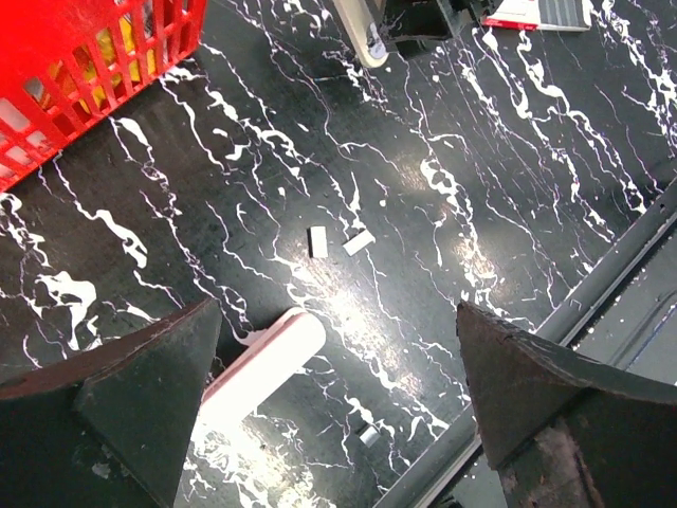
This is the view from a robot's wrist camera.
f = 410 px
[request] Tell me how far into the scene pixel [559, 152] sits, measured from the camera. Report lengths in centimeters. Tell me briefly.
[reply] Pixel [559, 152] is at a depth of 43.0 cm.
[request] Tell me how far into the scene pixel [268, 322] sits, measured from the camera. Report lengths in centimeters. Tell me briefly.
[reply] Pixel [268, 322] is at a depth of 33.6 cm.
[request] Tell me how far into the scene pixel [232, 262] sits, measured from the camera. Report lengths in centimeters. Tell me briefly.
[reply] Pixel [232, 262] is at a depth of 33.1 cm.
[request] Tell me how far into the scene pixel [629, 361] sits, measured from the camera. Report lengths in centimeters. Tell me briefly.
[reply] Pixel [629, 361] is at a depth of 43.6 cm.
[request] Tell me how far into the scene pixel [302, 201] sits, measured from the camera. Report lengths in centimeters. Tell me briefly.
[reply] Pixel [302, 201] is at a depth of 35.0 cm.
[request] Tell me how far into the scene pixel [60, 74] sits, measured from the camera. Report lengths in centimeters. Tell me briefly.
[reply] Pixel [60, 74] is at a depth of 22.8 cm.
